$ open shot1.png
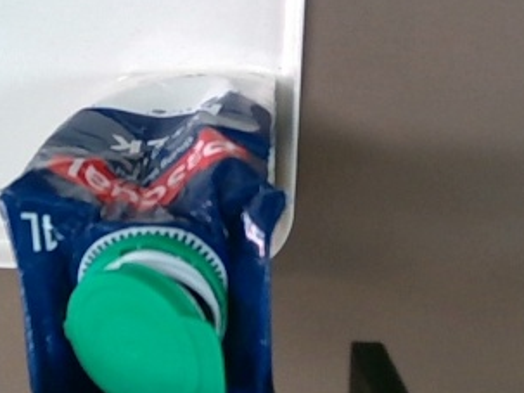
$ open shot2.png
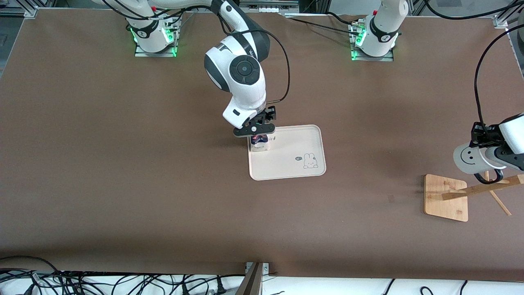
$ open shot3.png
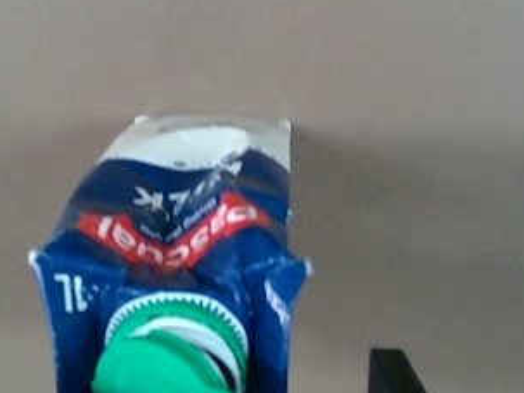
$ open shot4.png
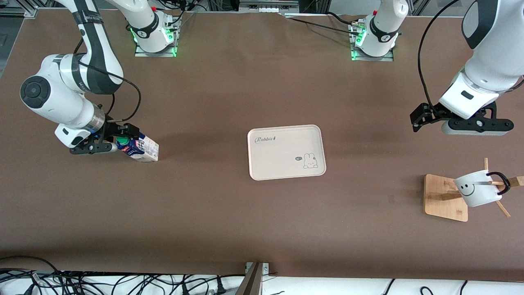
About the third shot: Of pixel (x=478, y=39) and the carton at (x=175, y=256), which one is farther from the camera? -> Pixel (x=478, y=39)
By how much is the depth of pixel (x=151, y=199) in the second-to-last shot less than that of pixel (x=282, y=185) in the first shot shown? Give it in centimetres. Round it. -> 14 centimeters
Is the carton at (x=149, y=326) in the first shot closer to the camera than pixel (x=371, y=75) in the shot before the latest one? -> Yes
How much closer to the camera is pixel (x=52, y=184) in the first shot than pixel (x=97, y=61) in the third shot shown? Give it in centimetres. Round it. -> 17 centimeters
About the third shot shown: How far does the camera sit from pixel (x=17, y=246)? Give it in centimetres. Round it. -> 34 centimeters
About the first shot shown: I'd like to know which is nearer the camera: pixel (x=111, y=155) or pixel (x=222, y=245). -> Pixel (x=222, y=245)
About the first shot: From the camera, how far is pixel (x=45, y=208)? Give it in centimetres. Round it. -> 14 centimeters
